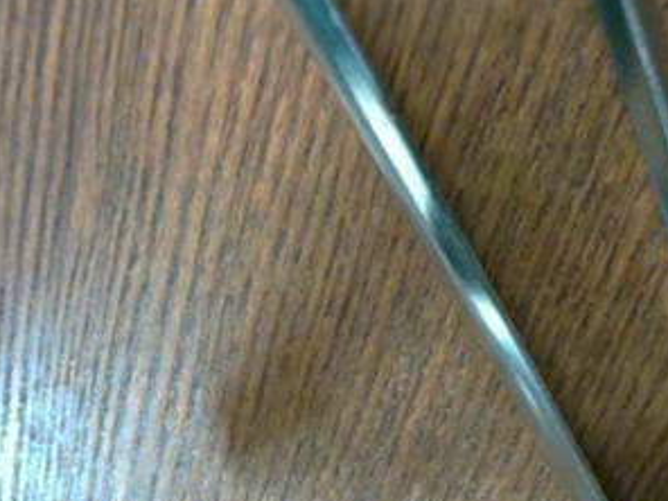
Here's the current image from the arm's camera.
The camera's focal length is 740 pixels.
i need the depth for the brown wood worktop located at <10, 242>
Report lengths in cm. ~10.7 centimetres.
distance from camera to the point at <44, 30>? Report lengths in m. ~0.098 metres.
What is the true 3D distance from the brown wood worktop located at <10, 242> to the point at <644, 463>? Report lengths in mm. ~95 millimetres.
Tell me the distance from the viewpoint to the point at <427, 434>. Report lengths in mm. ~106 millimetres.
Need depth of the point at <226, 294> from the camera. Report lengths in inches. ~4.1 inches.
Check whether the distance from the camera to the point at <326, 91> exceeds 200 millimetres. Nope.
